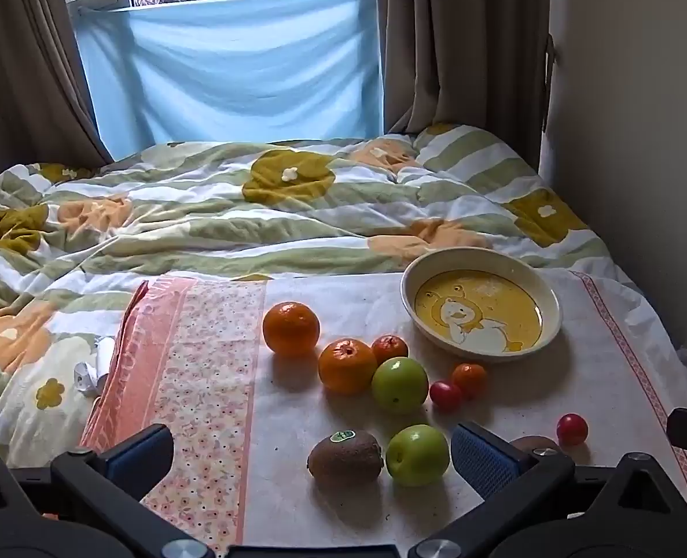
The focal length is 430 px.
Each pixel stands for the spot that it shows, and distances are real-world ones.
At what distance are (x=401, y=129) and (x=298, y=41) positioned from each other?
52.1cm

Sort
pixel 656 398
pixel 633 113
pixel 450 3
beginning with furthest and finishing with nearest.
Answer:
1. pixel 450 3
2. pixel 633 113
3. pixel 656 398

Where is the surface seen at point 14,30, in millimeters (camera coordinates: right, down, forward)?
(-1163, -976, 1035)

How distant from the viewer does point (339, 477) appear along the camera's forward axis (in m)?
0.33

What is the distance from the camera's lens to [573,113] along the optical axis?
49.67 inches

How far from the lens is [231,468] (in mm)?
357

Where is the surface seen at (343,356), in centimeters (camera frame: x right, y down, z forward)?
(0.0, 7.4, 41.0)

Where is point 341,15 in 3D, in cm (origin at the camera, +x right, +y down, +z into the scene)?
(1.2, -99.6, 140.7)

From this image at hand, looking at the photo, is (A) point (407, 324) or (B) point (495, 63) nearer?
(A) point (407, 324)

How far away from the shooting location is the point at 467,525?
0.212 feet

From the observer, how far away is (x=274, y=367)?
17.92 inches

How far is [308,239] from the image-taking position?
999mm

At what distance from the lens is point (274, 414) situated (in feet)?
1.33

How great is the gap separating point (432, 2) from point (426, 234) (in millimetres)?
796

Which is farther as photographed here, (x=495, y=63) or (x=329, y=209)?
(x=495, y=63)

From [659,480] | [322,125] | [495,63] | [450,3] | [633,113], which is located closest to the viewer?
[659,480]

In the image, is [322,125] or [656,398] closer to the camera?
[656,398]

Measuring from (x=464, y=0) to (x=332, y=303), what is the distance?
1.20m

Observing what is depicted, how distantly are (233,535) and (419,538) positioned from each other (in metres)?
0.15

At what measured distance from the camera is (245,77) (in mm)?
1521

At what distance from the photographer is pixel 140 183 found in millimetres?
1268

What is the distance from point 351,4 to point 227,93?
59.3 centimetres

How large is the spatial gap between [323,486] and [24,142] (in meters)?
1.77
